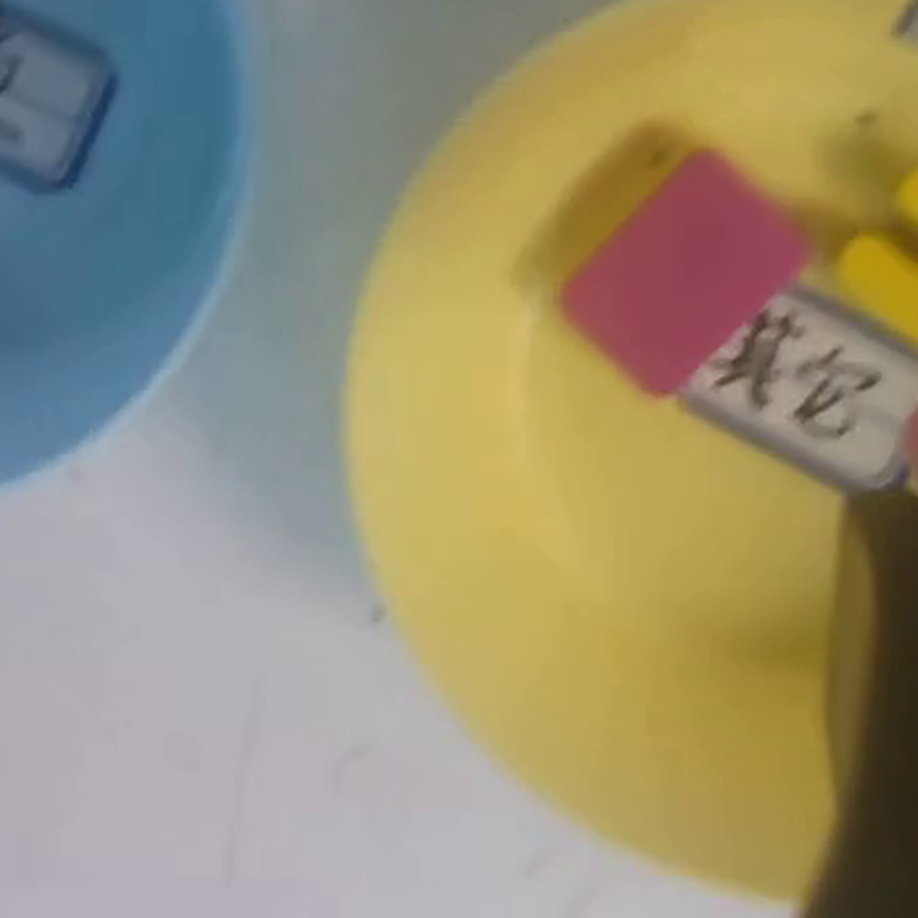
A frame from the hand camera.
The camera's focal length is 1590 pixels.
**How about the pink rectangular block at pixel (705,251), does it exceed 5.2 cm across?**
no

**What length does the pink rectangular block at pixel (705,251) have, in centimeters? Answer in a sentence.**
From one end to the other, the pink rectangular block at pixel (705,251) is roughly 3.1 cm.

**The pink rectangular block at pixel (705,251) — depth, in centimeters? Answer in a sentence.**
From the lens, the pink rectangular block at pixel (705,251) is about 22.4 cm away.

